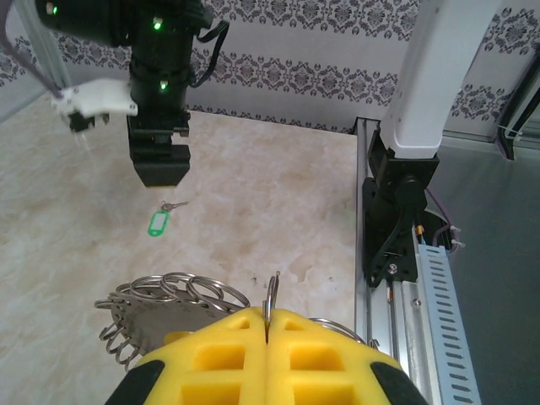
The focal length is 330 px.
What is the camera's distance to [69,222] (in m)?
0.483

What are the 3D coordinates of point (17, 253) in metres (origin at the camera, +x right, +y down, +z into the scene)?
(-0.331, 0.065, 0.440)

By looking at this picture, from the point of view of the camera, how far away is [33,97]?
0.748 meters

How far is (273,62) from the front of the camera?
687 millimetres

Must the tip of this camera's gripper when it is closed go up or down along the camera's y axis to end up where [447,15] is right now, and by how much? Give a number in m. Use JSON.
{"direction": "up", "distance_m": 0.196}

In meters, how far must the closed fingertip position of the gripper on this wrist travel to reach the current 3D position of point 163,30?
0.274

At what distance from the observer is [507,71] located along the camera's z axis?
0.607 m

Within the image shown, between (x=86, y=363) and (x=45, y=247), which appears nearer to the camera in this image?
(x=86, y=363)

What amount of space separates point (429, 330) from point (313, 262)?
0.159m

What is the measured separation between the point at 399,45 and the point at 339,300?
0.492m

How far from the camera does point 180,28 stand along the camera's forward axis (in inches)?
11.13

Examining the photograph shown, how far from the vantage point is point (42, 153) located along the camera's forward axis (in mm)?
595

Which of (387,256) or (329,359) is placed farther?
(387,256)

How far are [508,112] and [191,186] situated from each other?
0.624m

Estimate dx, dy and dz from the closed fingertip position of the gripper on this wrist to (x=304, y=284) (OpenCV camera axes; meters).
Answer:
(0.050, 0.068, 0.334)

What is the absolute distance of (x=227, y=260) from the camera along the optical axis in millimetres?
449

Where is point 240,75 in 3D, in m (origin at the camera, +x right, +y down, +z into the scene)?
(-0.053, -0.283, 0.723)

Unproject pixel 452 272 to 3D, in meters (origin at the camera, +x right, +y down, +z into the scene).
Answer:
(0.258, 0.091, 0.450)

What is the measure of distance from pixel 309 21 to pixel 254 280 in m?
0.493

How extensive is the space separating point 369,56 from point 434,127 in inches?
13.85

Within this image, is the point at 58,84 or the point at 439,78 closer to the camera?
the point at 439,78

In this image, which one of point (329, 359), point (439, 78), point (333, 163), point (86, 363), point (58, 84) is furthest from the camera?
point (58, 84)

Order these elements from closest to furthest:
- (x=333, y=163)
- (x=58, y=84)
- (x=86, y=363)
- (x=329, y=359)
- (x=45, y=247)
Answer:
(x=329, y=359)
(x=86, y=363)
(x=45, y=247)
(x=333, y=163)
(x=58, y=84)

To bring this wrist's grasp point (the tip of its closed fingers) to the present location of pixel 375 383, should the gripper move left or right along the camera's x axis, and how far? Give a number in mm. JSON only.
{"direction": "right", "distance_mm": 19}

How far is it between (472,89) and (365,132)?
215mm

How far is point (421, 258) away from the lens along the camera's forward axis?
1.523 feet

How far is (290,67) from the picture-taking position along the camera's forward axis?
68.7cm
